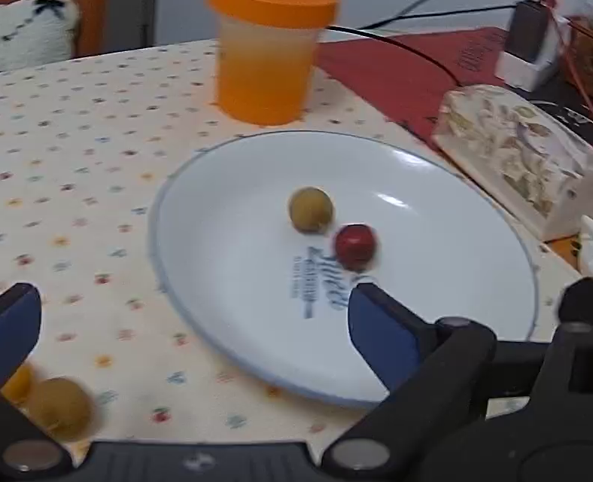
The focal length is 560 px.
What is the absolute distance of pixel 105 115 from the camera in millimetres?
408

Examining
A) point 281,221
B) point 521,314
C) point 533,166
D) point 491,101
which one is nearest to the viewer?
point 521,314

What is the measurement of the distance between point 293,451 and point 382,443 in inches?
0.48

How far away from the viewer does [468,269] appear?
31.6 cm

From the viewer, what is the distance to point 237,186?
0.327m

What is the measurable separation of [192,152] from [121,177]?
59mm

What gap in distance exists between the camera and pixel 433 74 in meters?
0.591

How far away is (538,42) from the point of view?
0.593 metres

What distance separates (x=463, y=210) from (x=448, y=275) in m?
0.044

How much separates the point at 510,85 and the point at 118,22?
1465mm

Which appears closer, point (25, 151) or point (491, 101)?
point (25, 151)

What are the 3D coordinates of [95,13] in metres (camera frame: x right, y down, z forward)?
(-0.287, -0.327, 0.726)

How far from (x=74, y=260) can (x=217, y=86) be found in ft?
0.703

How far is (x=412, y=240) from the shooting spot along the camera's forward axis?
338mm

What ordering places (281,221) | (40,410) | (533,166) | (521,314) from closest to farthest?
(40,410) → (521,314) → (281,221) → (533,166)

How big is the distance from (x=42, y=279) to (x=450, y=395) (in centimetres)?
24.5

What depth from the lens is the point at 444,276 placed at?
32.0cm

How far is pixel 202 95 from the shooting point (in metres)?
0.455

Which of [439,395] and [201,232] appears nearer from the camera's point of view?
[439,395]

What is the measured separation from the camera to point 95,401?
227mm

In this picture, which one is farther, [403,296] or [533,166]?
[533,166]

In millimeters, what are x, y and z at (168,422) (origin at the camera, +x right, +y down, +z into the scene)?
(-52, 79, 229)

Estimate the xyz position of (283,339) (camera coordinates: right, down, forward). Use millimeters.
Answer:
(-6, 48, 272)
